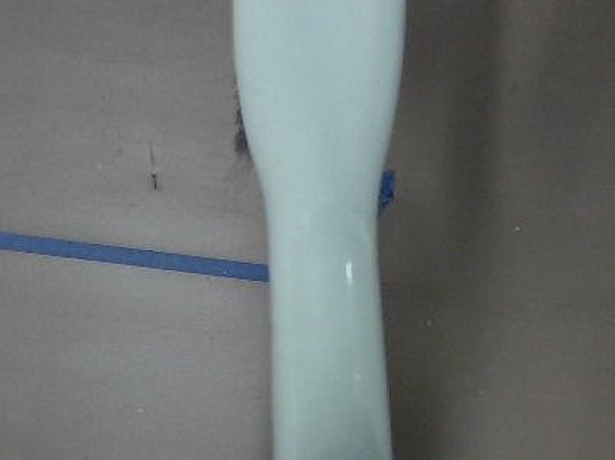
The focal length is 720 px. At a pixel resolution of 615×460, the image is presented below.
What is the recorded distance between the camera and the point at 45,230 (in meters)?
0.410

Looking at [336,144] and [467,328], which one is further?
[467,328]

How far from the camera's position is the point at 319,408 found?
0.456ft

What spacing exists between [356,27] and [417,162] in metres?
0.256

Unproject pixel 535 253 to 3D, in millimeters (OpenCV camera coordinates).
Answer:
(127, 14, 404)

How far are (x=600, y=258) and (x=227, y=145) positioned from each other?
21.7cm

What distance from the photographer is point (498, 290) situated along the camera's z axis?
1.339ft

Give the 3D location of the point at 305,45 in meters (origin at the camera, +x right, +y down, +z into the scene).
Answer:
(-0.001, -0.037, 0.147)

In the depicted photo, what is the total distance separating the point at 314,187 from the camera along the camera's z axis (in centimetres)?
14.6

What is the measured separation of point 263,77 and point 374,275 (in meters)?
0.047

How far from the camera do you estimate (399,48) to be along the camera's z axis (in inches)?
6.10

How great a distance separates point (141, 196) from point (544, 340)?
0.244 meters

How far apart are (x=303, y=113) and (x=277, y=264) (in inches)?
1.24

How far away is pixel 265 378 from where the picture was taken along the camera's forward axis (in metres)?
0.420

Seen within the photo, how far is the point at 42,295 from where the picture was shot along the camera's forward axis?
1.363 ft

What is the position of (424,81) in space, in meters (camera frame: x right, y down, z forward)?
(0.063, -0.080, 0.392)

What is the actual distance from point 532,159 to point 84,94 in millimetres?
249

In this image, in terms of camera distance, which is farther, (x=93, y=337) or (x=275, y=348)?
(x=93, y=337)

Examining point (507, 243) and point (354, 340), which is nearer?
point (354, 340)

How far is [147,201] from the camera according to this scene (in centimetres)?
40.6

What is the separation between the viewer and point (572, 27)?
386 mm
